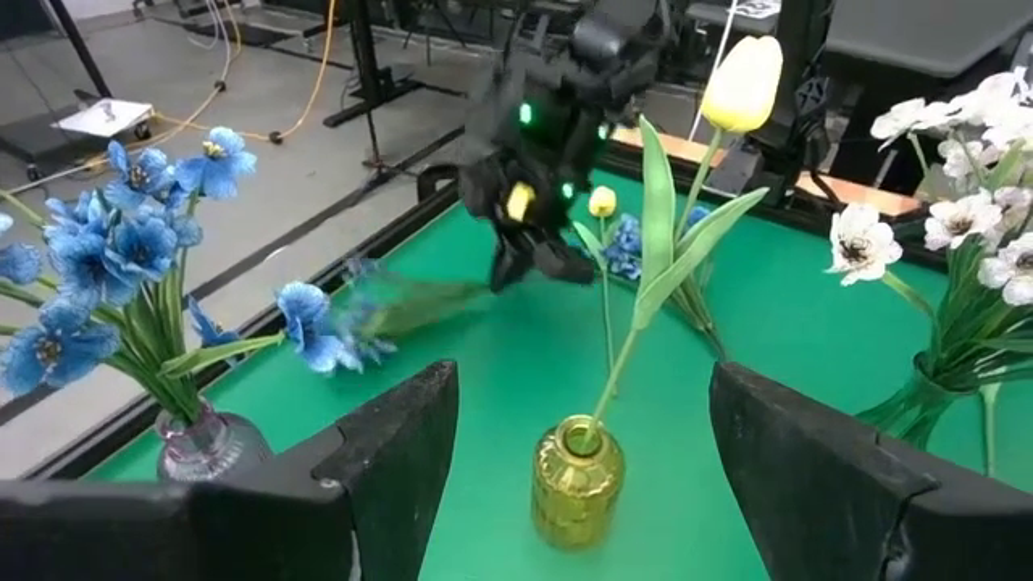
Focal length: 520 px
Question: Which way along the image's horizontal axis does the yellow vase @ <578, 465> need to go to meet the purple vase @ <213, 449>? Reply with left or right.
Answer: left

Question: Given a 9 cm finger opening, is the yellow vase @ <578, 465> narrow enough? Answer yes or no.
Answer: yes

